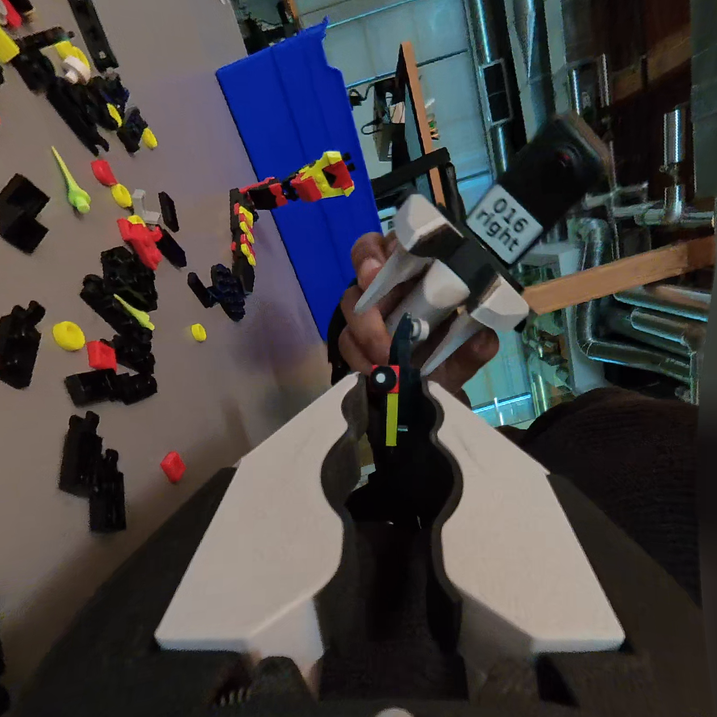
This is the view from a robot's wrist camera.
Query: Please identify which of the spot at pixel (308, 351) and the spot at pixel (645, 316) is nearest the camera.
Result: I'd say the spot at pixel (308, 351).
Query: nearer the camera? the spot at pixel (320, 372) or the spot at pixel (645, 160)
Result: The spot at pixel (320, 372) is in front.
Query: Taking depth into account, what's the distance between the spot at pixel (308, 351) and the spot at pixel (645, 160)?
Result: That's roughly 4.479 meters.
